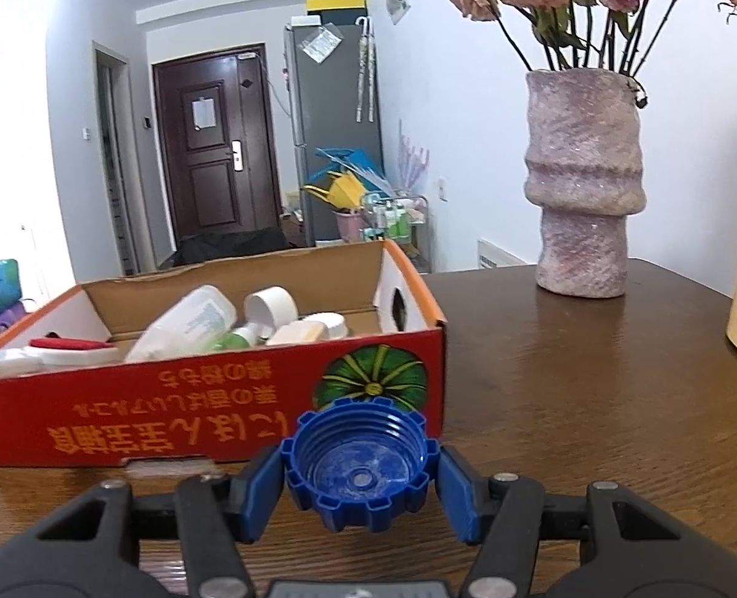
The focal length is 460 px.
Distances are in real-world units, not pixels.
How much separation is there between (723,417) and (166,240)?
4.737 metres

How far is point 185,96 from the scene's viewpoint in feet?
13.473

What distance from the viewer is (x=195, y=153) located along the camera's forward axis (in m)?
4.315

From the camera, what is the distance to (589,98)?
0.381 meters

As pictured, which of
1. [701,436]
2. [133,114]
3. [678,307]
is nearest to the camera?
[701,436]

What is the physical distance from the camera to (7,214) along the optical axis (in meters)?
2.137

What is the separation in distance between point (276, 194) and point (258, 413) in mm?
4581

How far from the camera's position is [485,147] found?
1.347 metres

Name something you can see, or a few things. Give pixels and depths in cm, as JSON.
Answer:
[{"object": "blue cap", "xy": [360, 473], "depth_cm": 13.3}, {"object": "box", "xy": [211, 408], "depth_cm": 22.7}]

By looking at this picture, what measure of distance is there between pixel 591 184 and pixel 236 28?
15.298ft

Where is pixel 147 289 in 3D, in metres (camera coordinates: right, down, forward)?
(-0.224, -0.013, 0.430)

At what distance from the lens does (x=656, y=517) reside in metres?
0.067

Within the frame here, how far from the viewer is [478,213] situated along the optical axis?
4.880 ft

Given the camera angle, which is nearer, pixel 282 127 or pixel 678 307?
pixel 678 307

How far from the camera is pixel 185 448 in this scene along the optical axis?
23.6 cm

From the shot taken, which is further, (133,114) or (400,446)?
(133,114)

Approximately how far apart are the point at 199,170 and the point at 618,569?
15.974 feet

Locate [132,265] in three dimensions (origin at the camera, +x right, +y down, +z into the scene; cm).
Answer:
(-195.9, -31.6, 346.6)
